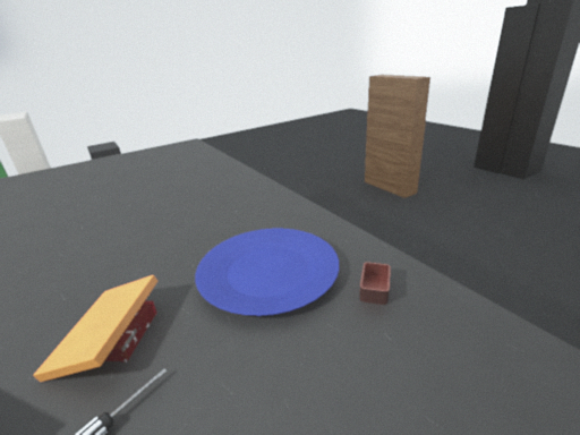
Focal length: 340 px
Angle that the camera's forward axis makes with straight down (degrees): 62°
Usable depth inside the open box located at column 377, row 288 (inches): 1 inch
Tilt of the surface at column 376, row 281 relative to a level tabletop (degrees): 2°
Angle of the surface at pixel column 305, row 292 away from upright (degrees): 76°
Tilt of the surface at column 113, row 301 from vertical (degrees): 70°
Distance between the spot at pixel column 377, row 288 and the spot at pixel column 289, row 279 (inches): 6 inches
